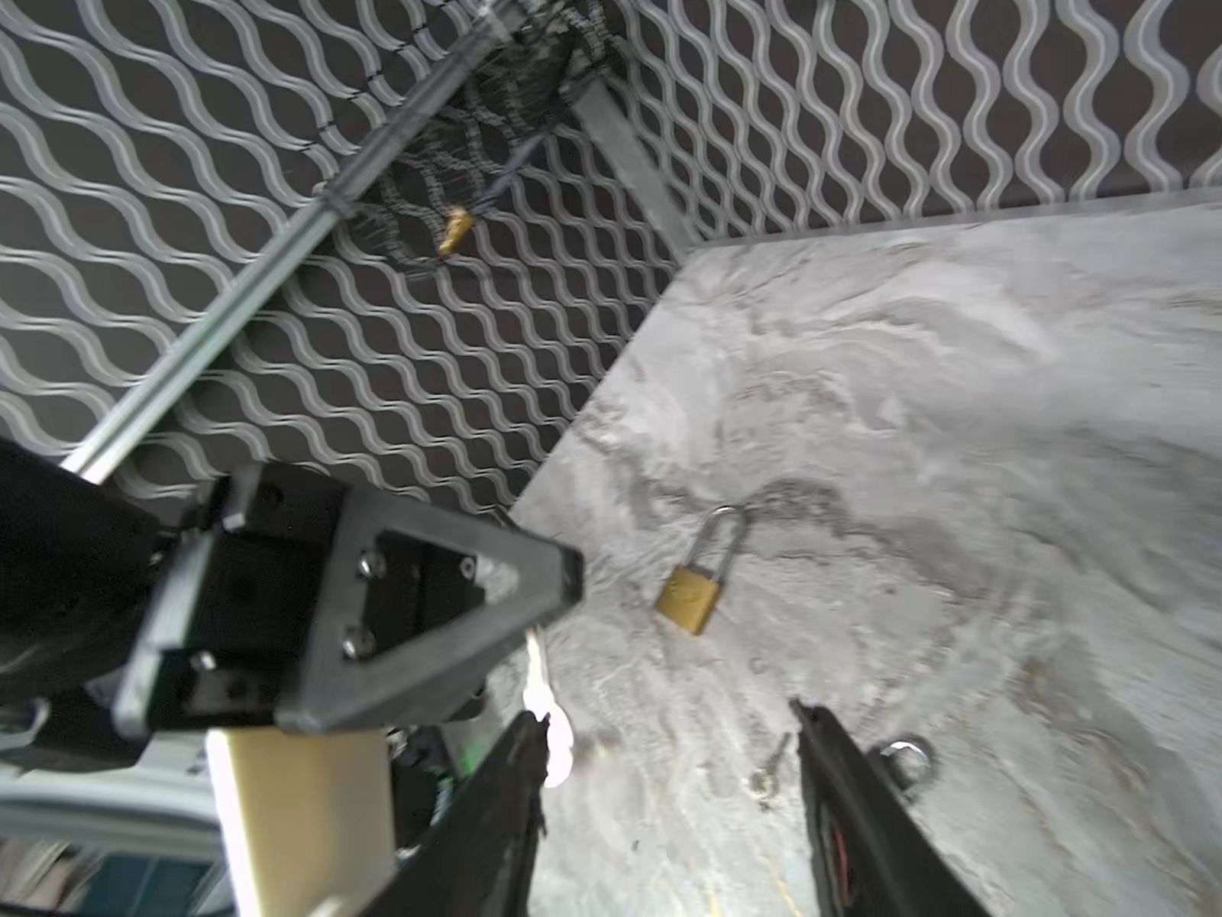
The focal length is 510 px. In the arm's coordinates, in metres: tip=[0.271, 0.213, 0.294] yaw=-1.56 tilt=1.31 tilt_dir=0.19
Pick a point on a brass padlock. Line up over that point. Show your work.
Brass padlock: at (690, 594)
Where the gripper would land: (971, 896)
Gap right in the image ≈ -0.153 m
Gap up in the image ≈ 0.205 m
Image right, in the arm's axes = (cos(yaw), sin(yaw)) = (cos(-1.56), sin(-1.56)) = (0.011, -1.000)
Image up, in the arm's axes = (-sin(yaw), cos(yaw)) = (1.000, 0.011)
Move = gap right * image right + gap up * image up = -0.153 * (0.011, -1.000) + 0.205 * (1.000, 0.011) = (0.203, 0.155) m
New position = tip + move = (0.271, 0.213) + (0.203, 0.155) = (0.474, 0.368) m
Distance to move = sqrt(0.203^2 + 0.155^2) = 0.255 m
Lined up already (within 0.02 m)? 0.255 >= 0.02, so no
